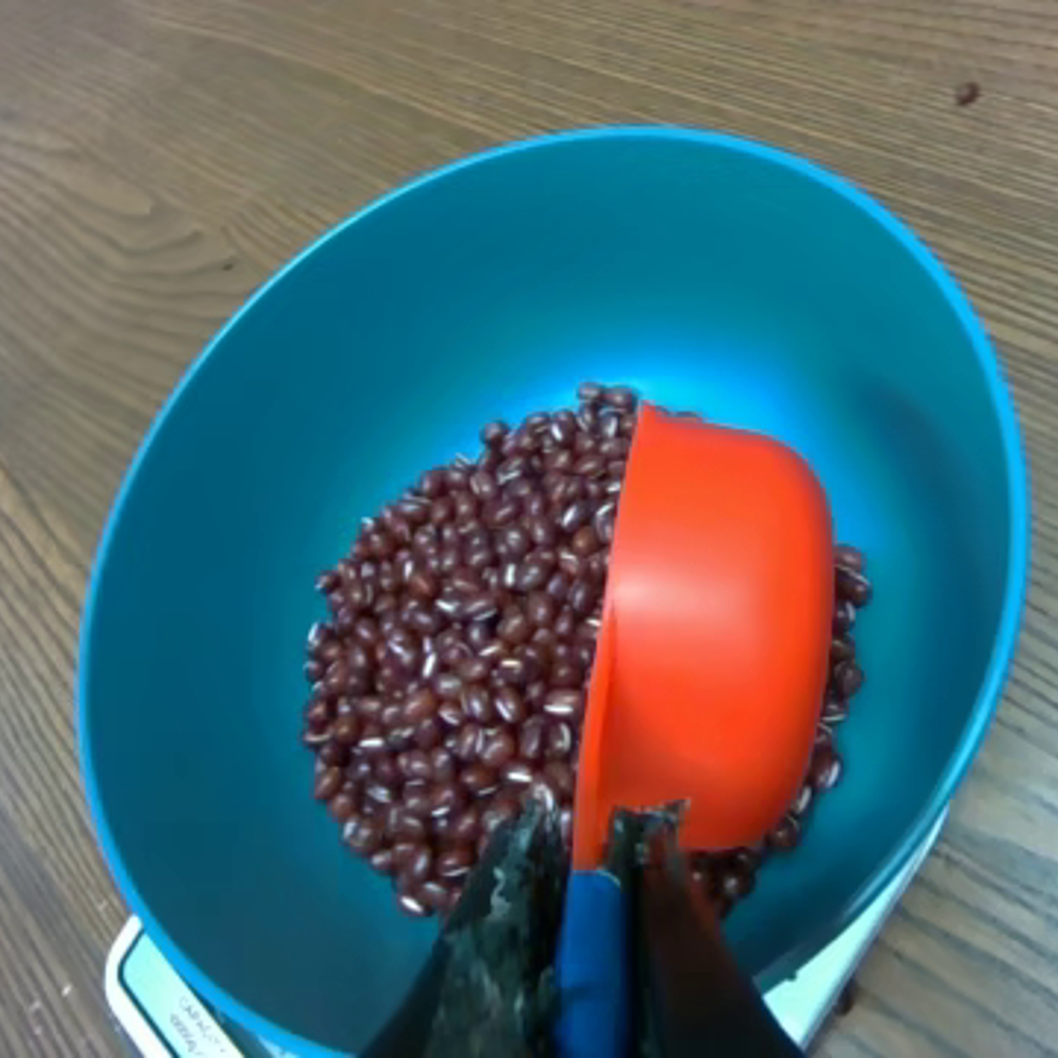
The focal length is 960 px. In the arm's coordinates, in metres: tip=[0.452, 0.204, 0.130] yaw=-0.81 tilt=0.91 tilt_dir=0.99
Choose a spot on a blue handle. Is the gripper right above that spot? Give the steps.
Blue handle: pixel (592, 950)
Spot straight below the gripper: (744, 923)
Error right in the picture ≈ 0.006 m (measured parallel to the ground, though from here the point appears left of the landing spot)
Error up in the picture ≈ -0.008 m
Picture right, in the arm's axes = (cos(yaw), sin(yaw)) = (cos(-0.81), sin(-0.81)) = (0.689, -0.724)
Picture up, in the arm's axes = (-sin(yaw), cos(yaw)) = (0.724, 0.689)
Move = error right × picture right + error up × picture up = 0.006 × (0.689, -0.724) + (-0.008) × (0.724, 0.689) = (-0.002, -0.010) m
Target = tip + move = (0.452, 0.204) + (-0.002, -0.010) = (0.450, 0.194) m
Length of the move = √((-0.002)² + (-0.010)²) = 0.010 m
Lined up (within 0.02 m)? 0.010 < 0.02, so yes
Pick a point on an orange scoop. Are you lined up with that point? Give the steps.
Orange scoop: pixel (721, 568)
Spot straight below the gripper: (744, 923)
Error right in the picture ≈ 0.011 m (measured parallel to the ground, though from here the point appears left of the landing spot)
Error up in the picture ≈ 0.035 m
Picture right, in the arm's axes = (cos(yaw), sin(yaw)) = (cos(-0.81), sin(-0.81)) = (0.689, -0.724)
Picture up, in the arm's axes = (-sin(yaw), cos(yaw)) = (0.724, 0.689)
Move = error right × picture right + error up × picture up = 0.011 × (0.689, -0.724) + 0.035 × (0.724, 0.689) = (0.033, 0.016) m
Target = tip + move = (0.452, 0.204) + (0.033, 0.016) = (0.485, 0.220) m
Length of the move = √(0.033² + 0.016²) = 0.037 m
Lined up (within 0.02 m)? 0.037 ≥ 0.02, so no
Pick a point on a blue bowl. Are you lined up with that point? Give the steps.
Blue bowl: pixel (656, 260)
Spot straight below the gripper: (744, 923)
Error right in the picture ≈ -0.008 m
Error up in the picture ≈ 0.131 m
Picture right, in the arm's axes = (cos(yaw), sin(yaw)) = (cos(-0.81), sin(-0.81)) = (0.689, -0.724)
Picture up, in the arm's axes = (-sin(yaw), cos(yaw)) = (0.724, 0.689)
Move = error right × picture right + error up × picture up = -0.008 × (0.689, -0.724) + 0.131 × (0.724, 0.689) = (0.089, 0.096) m
Target = tip + move = (0.452, 0.204) + (0.089, 0.096) = (0.541, 0.300) m
Length of the move = √(0.089² + 0.096²) = 0.131 m
Lined up (within 0.02 m)? 0.131 ≥ 0.02, so no
